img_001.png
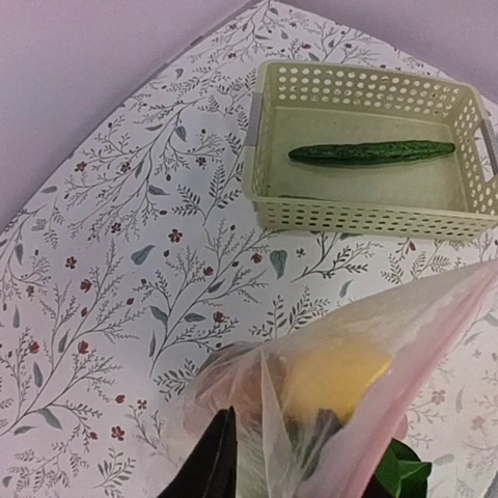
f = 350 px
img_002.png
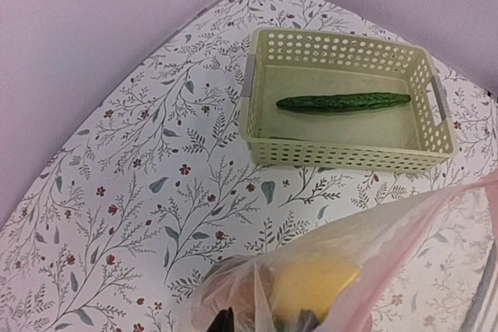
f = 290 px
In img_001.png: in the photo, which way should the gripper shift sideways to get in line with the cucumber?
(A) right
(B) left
A
